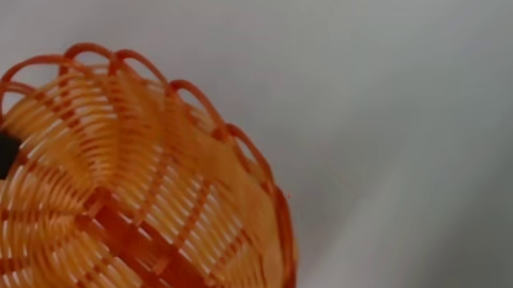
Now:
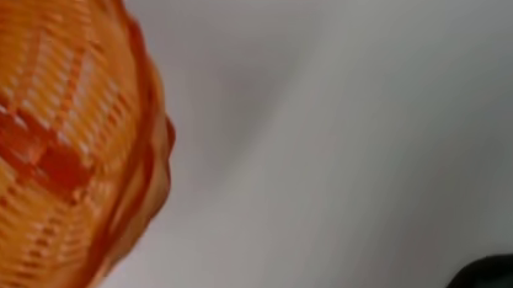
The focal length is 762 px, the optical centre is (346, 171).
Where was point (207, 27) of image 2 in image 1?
[306, 135]
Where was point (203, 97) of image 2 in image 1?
[299, 201]
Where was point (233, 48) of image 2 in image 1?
[329, 156]
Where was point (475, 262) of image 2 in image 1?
out of view
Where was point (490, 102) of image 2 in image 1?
out of view
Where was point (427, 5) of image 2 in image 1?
out of view
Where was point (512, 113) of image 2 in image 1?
out of view
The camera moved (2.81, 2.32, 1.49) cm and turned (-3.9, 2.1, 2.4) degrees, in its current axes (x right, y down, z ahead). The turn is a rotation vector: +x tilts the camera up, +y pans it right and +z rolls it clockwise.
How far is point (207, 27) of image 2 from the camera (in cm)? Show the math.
Match in image 1: (306, 135)
Lens distortion: small
With the camera's turn undone = (306, 135) rotated by (3.9, -2.1, -2.4) degrees = (275, 85)
Shift in x = 275 - 207 = 68 px
Pixels from centre = 275 - 346 = -71 px
Depth = (focal length * move right - pixels from centre * move ahead) / shift = (762 * 2.81 - (-71) * 1.49) / 68 = (2141.22 - (-105.79)) / 68 = 2247.01 / 68 = 33.0 cm
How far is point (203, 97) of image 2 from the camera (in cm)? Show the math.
Match in image 1: (299, 201)
Lens distortion: small
With the camera's turn undone = (299, 201) rotated by (3.9, -2.1, -2.4) degrees = (271, 152)
Shift in x = 271 - 203 = 68 px
Pixels from centre = 271 - 346 = -75 px
Depth = (focal length * move right - pixels from centre * move ahead) / shift = (762 * 2.81 - (-75) * 1.49) / 68 = (2141.22 - (-111.75)) / 68 = 2252.97 / 68 = 33.1 cm
